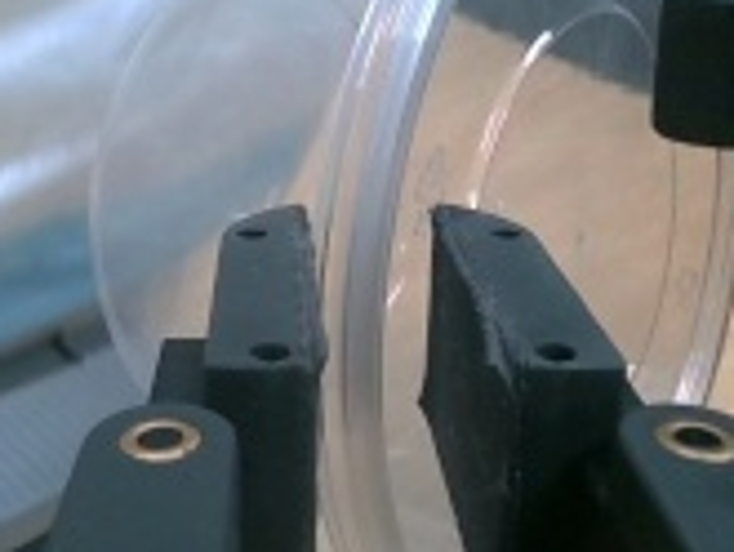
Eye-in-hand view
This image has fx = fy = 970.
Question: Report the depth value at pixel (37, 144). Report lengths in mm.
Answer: About 153 mm.

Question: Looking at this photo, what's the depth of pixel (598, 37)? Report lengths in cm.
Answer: About 17.4 cm.

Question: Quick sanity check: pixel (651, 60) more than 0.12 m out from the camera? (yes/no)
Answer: Yes.

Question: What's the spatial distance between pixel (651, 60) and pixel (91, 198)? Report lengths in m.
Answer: About 0.104 m.

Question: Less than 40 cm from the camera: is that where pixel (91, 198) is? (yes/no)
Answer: Yes.

